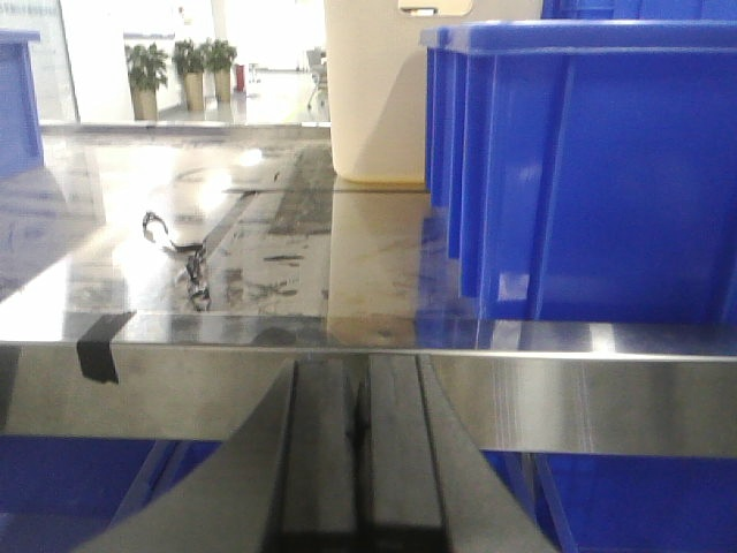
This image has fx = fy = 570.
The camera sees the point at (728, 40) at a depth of 25 cm.
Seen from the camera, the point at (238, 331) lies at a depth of 30 cm.
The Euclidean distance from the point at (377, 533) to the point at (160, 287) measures 35 cm.
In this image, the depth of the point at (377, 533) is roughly 7 cm.
